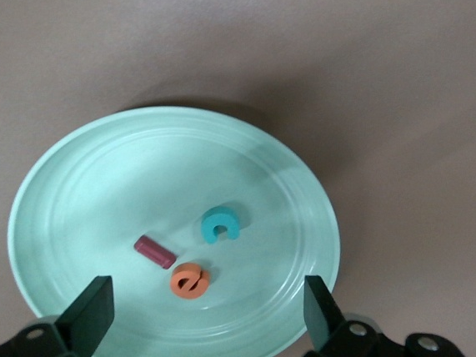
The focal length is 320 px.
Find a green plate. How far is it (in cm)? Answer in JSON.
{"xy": [142, 171], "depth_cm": 19.4}
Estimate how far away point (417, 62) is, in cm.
18.0
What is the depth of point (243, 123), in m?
0.16
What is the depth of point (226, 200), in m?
0.20
